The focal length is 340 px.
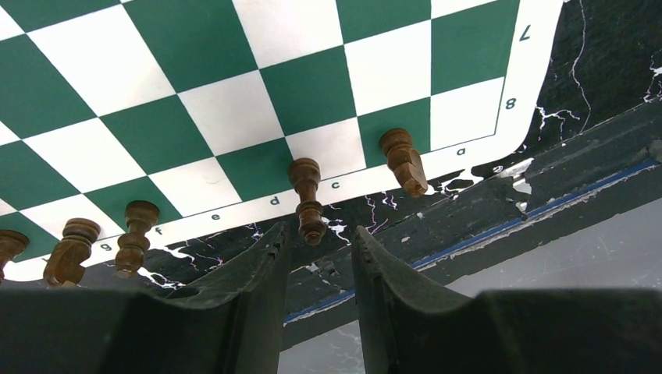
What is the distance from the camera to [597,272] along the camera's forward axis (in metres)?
0.36

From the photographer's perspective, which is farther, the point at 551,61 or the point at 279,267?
the point at 551,61

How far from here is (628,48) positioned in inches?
6.38

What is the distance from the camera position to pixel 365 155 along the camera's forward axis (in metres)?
0.18

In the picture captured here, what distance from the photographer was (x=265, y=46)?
13.5 centimetres

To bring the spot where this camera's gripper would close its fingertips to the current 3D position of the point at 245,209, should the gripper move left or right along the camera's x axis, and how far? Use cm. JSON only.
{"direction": "left", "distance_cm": 4.5}

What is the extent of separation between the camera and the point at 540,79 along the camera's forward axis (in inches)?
6.49

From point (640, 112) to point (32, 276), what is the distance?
0.39 metres

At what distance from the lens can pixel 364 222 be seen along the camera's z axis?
0.759 feet

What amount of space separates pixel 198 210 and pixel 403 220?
5.34 inches

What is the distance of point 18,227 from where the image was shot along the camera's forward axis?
18.6 centimetres

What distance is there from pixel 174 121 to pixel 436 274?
247 millimetres

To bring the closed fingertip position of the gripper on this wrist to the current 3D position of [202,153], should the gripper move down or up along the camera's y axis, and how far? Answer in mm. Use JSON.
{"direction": "up", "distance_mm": 36}

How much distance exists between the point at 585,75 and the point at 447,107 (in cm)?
7.3

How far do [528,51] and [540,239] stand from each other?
0.622 feet

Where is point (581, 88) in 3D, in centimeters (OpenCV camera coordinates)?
(13.5, -5.4, 17.5)

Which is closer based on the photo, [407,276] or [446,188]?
[407,276]

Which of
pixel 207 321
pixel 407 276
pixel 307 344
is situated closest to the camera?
pixel 207 321

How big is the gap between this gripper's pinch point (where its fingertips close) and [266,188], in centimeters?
5.6

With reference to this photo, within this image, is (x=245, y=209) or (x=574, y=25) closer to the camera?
(x=574, y=25)

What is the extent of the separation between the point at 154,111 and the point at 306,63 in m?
0.07

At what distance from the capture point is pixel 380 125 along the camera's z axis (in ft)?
0.56

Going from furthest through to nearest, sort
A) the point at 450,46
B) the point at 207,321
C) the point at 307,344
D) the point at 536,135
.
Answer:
the point at 307,344 → the point at 536,135 → the point at 450,46 → the point at 207,321

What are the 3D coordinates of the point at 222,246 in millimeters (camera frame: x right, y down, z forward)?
(-69, 38, 227)

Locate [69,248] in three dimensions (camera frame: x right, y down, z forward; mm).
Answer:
(-133, 30, 174)

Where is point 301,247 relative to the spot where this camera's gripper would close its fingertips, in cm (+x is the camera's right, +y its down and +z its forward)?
(-1.4, 2.3, 9.2)

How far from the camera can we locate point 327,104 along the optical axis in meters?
0.16
